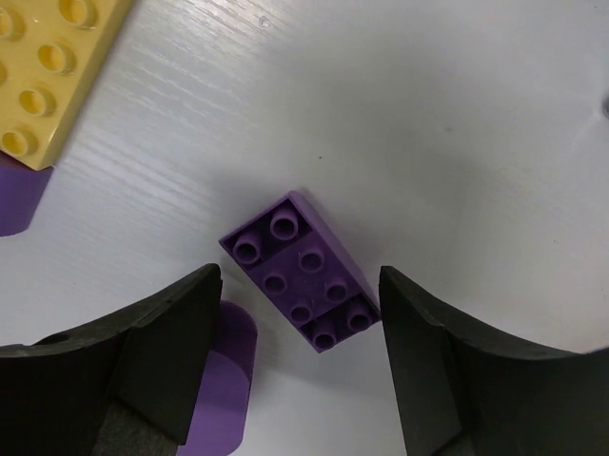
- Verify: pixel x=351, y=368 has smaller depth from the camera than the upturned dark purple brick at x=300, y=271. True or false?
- false
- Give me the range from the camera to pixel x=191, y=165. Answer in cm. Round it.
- around 14 cm
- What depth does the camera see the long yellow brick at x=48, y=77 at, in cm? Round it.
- around 12 cm
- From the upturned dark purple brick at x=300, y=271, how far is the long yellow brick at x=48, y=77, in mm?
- around 103 mm
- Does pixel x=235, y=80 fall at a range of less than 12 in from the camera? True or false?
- true
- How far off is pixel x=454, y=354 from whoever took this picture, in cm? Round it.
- around 7 cm
